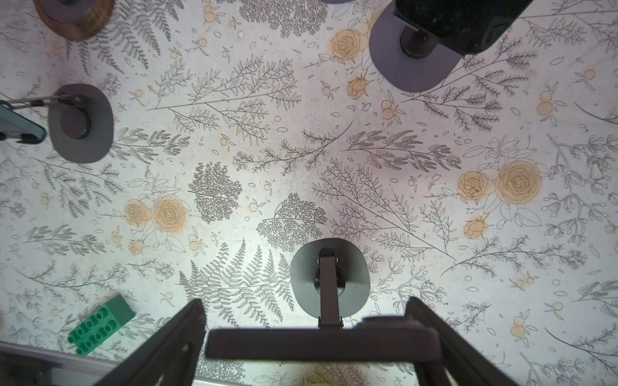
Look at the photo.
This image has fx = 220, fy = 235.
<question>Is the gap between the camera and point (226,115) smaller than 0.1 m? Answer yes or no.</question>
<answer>no</answer>
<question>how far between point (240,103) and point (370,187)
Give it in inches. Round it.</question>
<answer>6 in</answer>
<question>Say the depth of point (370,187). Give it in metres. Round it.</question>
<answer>0.22 m</answer>
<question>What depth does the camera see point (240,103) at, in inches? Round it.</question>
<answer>9 in</answer>
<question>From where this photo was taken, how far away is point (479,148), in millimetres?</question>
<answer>206 mm</answer>
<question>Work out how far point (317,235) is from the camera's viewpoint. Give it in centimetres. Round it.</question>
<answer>23 cm</answer>
